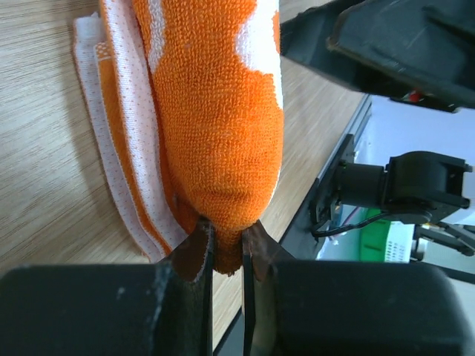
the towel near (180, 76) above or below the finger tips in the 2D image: above
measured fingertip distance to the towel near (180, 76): 2.9 inches
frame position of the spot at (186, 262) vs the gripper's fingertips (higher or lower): lower
